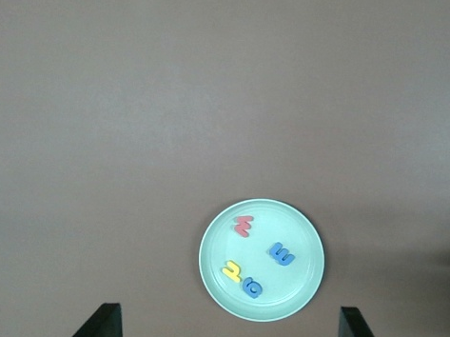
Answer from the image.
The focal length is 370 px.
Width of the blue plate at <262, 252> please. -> 19.9 cm
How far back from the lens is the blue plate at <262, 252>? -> 60.5 cm
